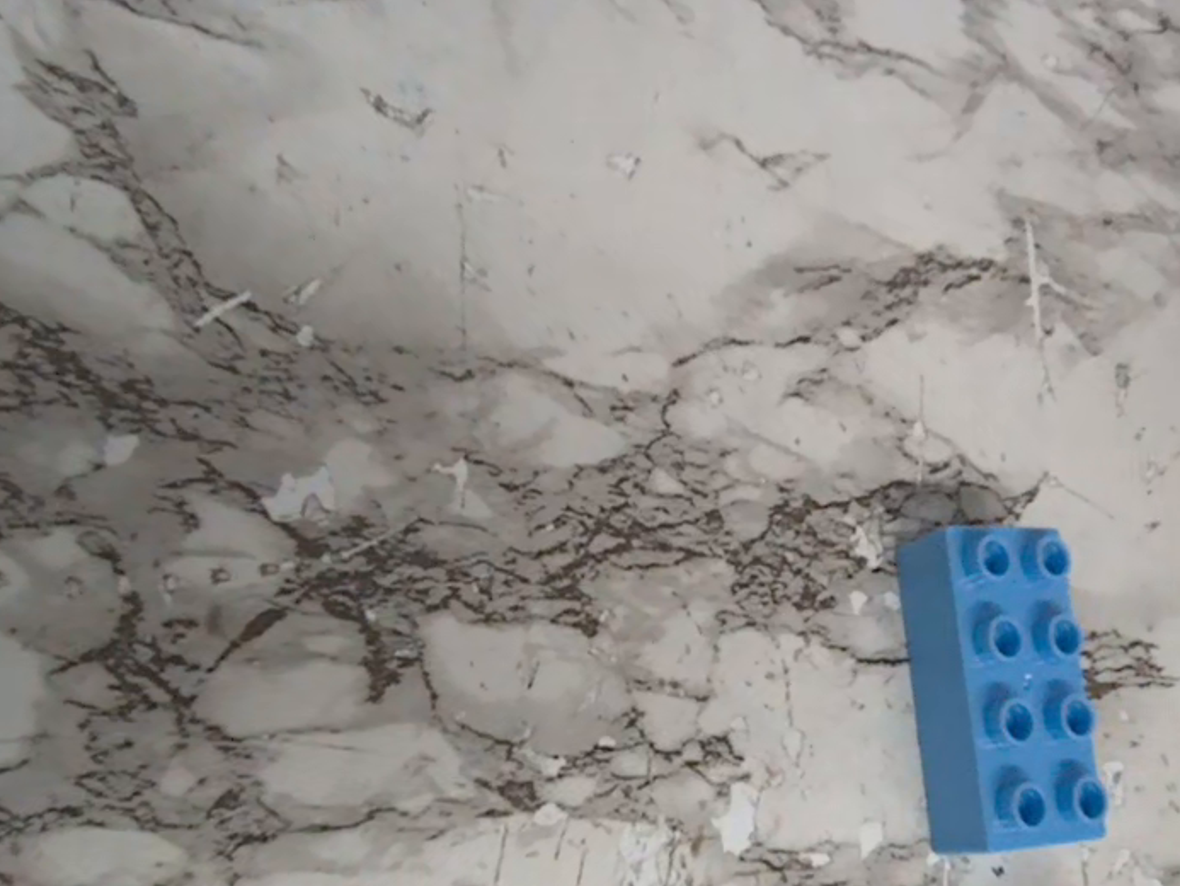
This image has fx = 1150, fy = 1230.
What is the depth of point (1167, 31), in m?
0.341
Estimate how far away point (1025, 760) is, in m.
0.238
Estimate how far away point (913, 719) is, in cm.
25.3
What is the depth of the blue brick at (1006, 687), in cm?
24.4
